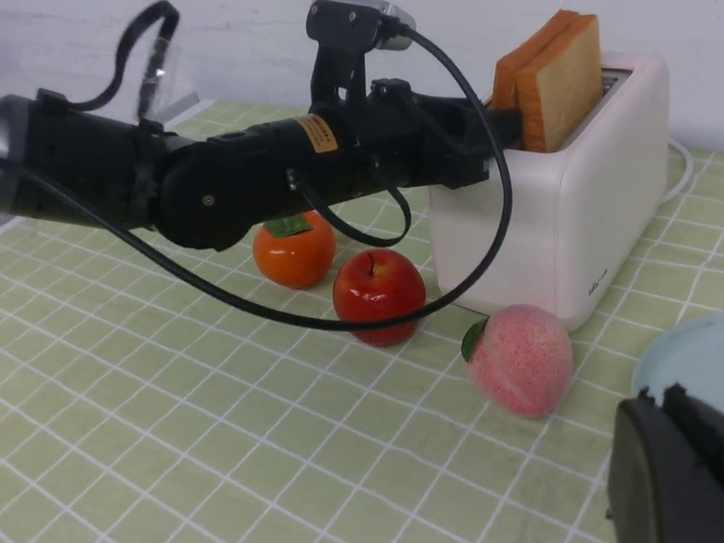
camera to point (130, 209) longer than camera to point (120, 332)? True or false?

false

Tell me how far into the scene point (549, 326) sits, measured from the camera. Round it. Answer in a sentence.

From the lens, point (549, 326) is about 48 cm away.

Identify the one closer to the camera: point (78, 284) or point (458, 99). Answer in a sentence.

Weighing point (78, 284) against point (458, 99) for camera distance, the nearer is point (458, 99).

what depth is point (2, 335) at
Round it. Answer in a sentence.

The z-distance from the camera to point (2, 335) is 75 cm.

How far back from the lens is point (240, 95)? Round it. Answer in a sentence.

In camera coordinates, point (240, 95) has a depth of 122 cm.

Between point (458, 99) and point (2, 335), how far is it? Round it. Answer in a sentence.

The direct distance between point (2, 335) and point (458, 99) works out to 56 cm.

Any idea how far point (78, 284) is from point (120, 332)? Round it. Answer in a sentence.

Point (78, 284) and point (120, 332) are 13 cm apart.

